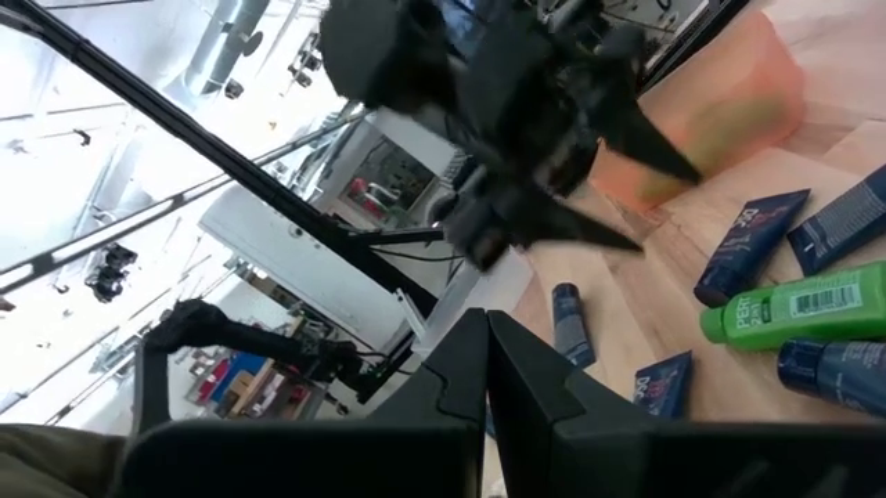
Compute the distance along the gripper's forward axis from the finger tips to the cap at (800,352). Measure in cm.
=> 9.4 centimeters
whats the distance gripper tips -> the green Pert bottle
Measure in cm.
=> 21.9 centimeters
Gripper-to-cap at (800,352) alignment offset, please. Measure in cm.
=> 16.8 centimeters to the right, then 7.0 centimeters down
